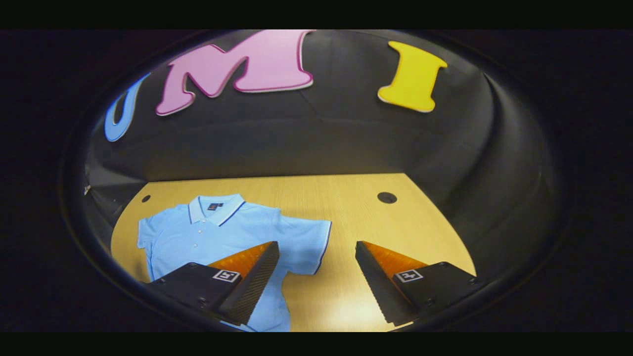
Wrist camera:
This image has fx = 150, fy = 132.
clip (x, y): Clip not visible
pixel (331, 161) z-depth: 44.4 cm
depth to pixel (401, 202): 36.5 cm
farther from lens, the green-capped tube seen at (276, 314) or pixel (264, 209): No green-capped tube visible
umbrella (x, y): Not in frame
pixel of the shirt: (222, 232)
